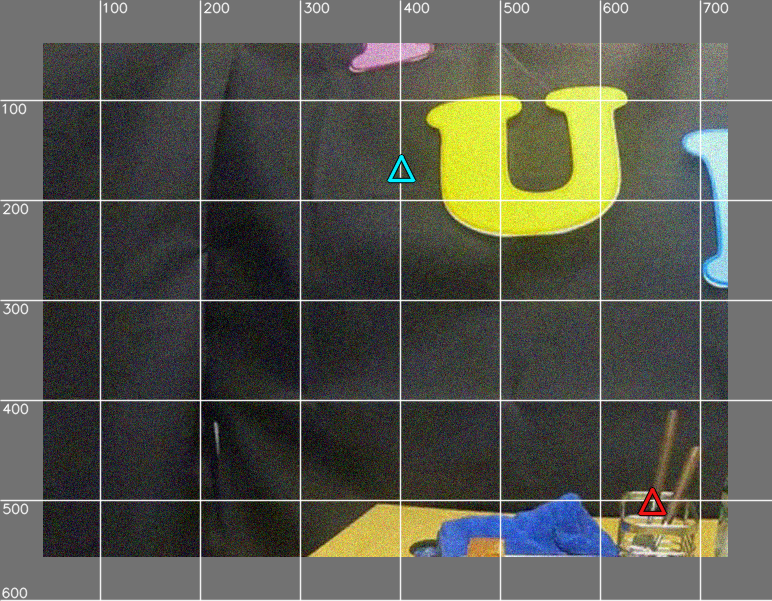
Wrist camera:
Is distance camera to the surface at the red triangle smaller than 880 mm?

Yes

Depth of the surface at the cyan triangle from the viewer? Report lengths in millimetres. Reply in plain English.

Measured from the camera, the surface at the cyan triangle is 822 mm away.

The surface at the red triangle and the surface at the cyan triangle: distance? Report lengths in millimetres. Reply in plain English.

Straight-line distance, the surface at the red triangle to the surface at the cyan triangle: 656 mm.

